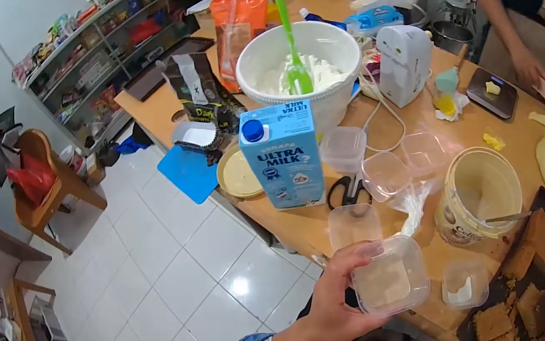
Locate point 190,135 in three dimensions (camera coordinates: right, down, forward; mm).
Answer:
(-206, -90, 623)

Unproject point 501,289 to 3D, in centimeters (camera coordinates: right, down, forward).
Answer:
(37.3, 18.9, 26.3)

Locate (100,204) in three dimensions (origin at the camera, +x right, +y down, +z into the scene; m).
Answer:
(-1.308, 0.223, 1.631)

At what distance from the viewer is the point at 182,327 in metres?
1.050

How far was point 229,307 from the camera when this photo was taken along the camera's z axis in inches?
75.59

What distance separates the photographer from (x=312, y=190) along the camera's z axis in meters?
0.405

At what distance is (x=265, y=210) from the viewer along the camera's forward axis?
1.540 feet

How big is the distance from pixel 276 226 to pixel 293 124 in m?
0.212

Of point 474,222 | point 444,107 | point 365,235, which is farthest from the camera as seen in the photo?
point 444,107

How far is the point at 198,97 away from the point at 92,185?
70.56 inches

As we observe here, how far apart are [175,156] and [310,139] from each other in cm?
41.1

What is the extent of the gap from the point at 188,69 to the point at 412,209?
0.492 m

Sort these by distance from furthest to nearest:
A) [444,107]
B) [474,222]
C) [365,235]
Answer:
[444,107] → [365,235] → [474,222]

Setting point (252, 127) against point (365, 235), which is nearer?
point (252, 127)

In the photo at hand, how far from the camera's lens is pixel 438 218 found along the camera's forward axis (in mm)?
359

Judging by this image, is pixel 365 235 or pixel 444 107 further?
pixel 444 107

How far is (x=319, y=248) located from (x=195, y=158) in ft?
1.151

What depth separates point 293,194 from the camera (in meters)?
0.410

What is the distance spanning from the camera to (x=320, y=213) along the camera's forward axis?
0.442 meters

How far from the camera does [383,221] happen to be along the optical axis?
0.397 meters

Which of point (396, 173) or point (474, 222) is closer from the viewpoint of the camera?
point (474, 222)

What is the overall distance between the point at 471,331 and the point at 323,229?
31.4 centimetres

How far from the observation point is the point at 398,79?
1.540 feet
